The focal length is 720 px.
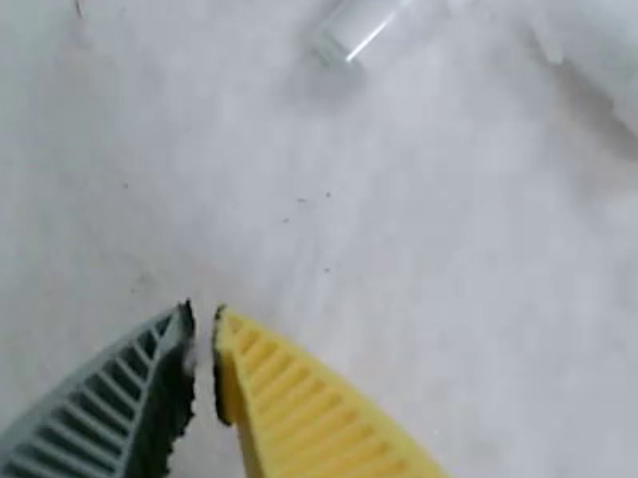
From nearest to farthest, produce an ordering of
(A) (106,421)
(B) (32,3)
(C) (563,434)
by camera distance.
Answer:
(A) (106,421) → (C) (563,434) → (B) (32,3)

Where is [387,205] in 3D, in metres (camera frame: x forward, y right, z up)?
(0.168, 0.016, 0.008)

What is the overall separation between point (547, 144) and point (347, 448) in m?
0.095

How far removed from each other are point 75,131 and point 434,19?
0.310ft

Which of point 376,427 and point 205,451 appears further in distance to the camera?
point 205,451

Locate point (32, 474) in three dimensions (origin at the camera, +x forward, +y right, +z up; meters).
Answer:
(0.088, -0.035, -0.029)

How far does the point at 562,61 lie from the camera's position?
0.167 m

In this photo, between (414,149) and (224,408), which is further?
(414,149)

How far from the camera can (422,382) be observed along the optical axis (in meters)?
0.157

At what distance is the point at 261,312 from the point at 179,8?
0.085m

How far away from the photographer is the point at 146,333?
4.82 inches

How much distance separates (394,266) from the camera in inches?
6.46

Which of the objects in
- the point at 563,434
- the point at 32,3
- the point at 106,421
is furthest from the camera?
the point at 32,3

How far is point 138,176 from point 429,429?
9.0cm

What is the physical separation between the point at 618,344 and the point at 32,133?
0.148 m

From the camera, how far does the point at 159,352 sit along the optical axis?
115 mm

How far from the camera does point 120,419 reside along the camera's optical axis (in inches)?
3.92

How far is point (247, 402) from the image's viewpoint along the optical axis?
0.358ft

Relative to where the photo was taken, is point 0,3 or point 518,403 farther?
point 0,3

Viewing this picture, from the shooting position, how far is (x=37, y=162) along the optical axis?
0.602 feet

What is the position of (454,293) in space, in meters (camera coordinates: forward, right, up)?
(0.161, 0.029, -0.012)

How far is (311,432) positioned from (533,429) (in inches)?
2.64

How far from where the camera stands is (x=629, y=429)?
0.150 metres
